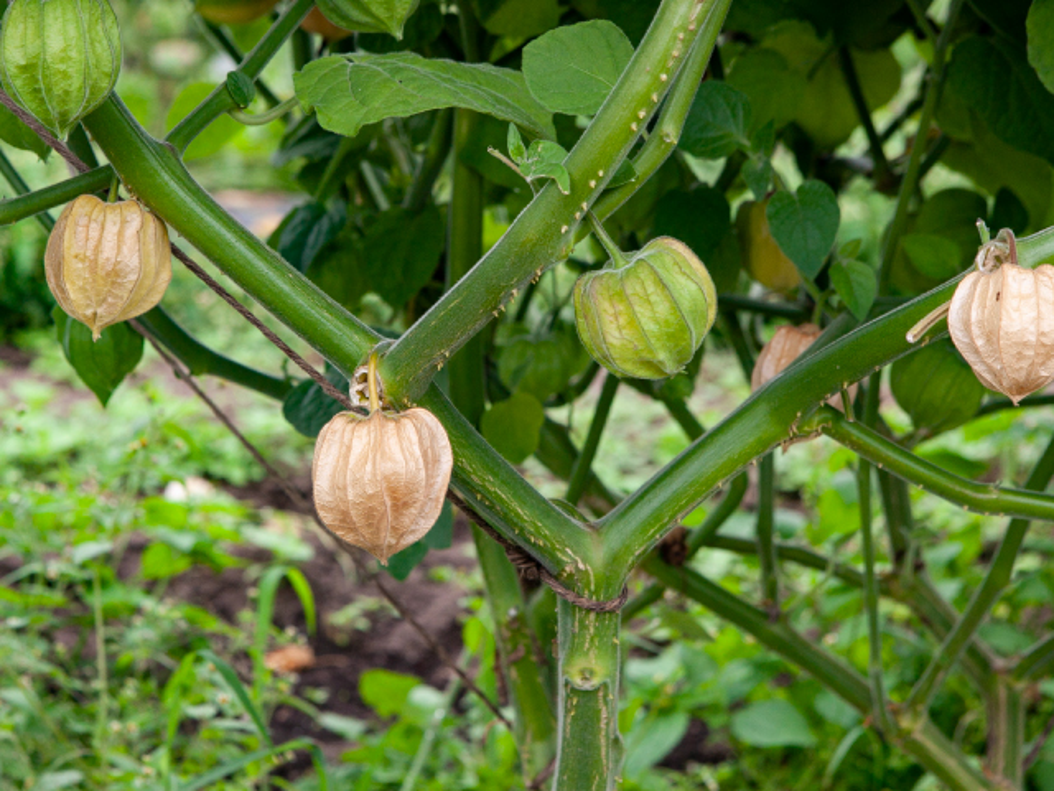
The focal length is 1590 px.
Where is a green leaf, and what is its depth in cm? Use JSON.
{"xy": [412, 93], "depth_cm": 41.7}
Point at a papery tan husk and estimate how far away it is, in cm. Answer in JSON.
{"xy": [381, 478], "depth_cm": 42.2}
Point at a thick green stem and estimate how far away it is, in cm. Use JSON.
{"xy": [756, 427], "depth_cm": 47.6}
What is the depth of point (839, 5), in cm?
61.7
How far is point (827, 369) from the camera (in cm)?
46.9
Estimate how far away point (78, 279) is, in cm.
45.8
